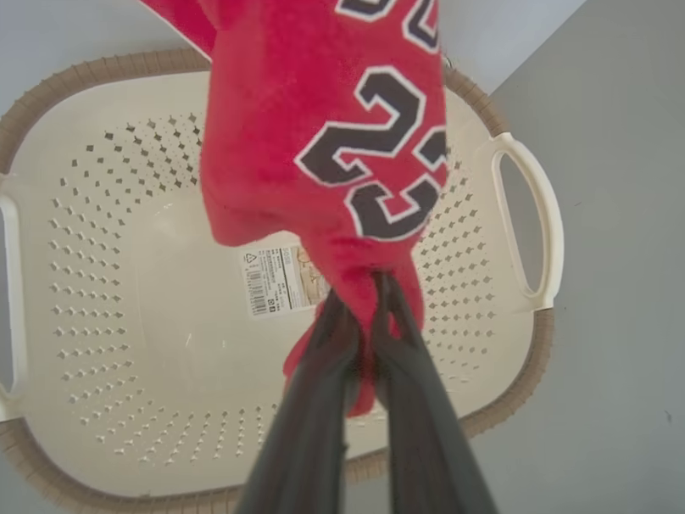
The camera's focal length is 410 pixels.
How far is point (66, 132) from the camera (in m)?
0.225
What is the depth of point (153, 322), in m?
0.329
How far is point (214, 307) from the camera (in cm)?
34.5
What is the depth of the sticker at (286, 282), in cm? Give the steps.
Physical span ~ 5.7 cm
Edges: (280, 247), (291, 311)
Apparent span = sqrt((291 - 280)**2 + (311 - 247)**2) = 65 px
Depth = focal length * physical span / apparent span = 410 * 5.7 / 65 = 36.0 cm
